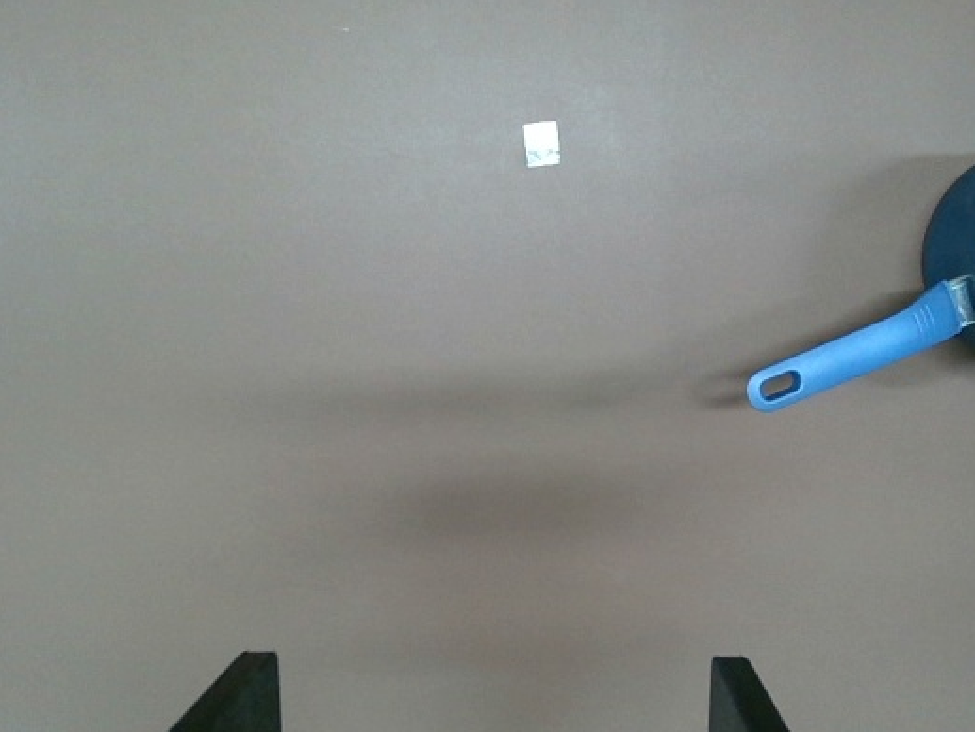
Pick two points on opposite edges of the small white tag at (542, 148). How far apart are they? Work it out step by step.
Real span ≈ 3.2 cm
Opposite edges: (539, 121), (544, 166)
Span in the image = √((544 − 539)² + (166 − 121)²) = 45 px
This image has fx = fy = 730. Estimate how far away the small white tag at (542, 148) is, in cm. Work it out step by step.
Depth = focal length × real span ÷ span in the image = 730 × 3.2 ÷ 45 = 51.9 cm
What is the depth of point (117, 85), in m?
0.518
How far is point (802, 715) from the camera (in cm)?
63.7
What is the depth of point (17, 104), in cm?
51.8
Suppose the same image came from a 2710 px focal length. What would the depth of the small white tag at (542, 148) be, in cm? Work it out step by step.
Depth = focal length × real span ÷ span in the image = 2710 × 3.2 ÷ 45 = 192.7 cm
